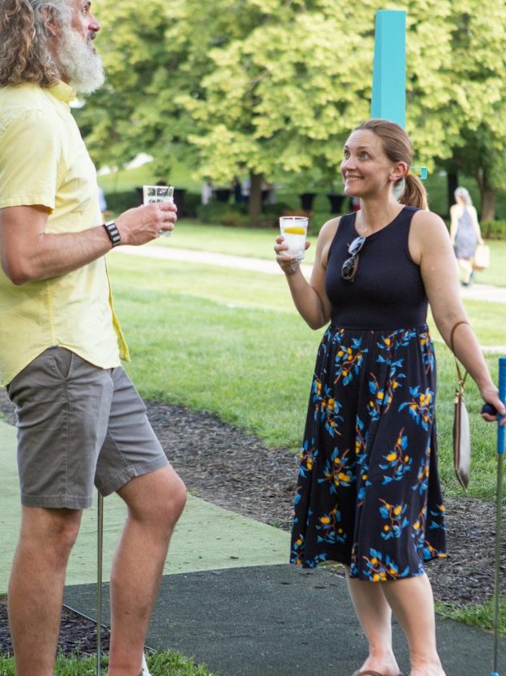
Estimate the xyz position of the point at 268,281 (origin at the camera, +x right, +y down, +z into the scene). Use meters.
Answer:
(0.28, -1.03, 21.81)

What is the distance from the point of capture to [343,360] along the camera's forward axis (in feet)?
12.7

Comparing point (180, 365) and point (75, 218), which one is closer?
point (75, 218)

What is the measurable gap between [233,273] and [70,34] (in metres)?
20.2

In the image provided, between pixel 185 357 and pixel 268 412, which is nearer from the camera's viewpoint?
pixel 268 412

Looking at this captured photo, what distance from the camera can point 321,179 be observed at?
41.2 meters

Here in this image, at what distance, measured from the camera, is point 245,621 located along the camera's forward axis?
4625 mm

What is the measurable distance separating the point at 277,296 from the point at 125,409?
15514 millimetres

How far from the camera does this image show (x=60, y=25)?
326 centimetres

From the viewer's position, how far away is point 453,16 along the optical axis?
37.1 m

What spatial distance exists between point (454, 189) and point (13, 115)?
139ft

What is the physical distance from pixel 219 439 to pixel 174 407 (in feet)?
4.05

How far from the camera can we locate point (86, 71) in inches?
131

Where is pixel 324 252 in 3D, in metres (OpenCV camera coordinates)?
(0.25, -0.30, 4.12)

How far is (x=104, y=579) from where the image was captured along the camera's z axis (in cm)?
530

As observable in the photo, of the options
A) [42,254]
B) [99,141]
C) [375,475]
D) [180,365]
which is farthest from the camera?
[99,141]

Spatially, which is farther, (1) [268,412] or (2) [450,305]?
(1) [268,412]

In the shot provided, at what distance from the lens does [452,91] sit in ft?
120

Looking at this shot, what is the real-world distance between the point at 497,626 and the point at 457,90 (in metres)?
33.7

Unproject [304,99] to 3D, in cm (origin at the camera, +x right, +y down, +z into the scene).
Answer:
(158, -726, 3615)

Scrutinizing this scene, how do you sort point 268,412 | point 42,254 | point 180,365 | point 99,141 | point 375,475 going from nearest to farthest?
point 42,254 < point 375,475 < point 268,412 < point 180,365 < point 99,141

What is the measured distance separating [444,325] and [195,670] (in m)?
1.42

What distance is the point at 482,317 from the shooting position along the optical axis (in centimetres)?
1574
